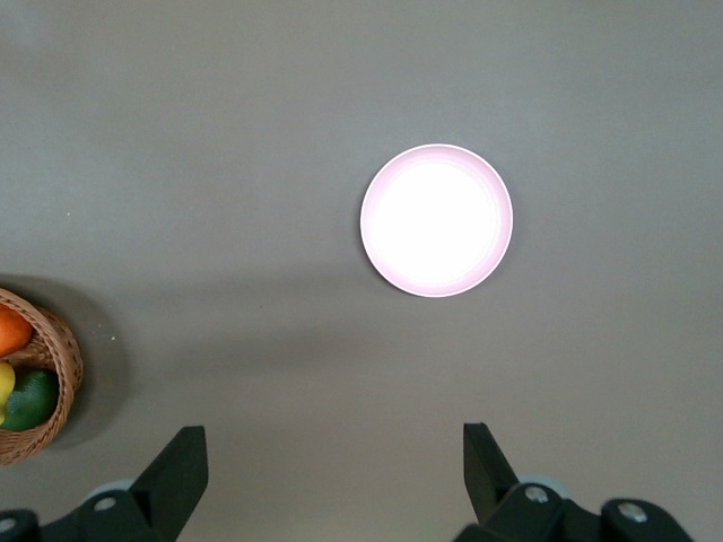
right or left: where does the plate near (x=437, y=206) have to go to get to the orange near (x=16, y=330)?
left

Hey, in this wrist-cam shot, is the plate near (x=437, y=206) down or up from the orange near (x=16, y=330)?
up

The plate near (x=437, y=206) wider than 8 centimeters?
Yes.

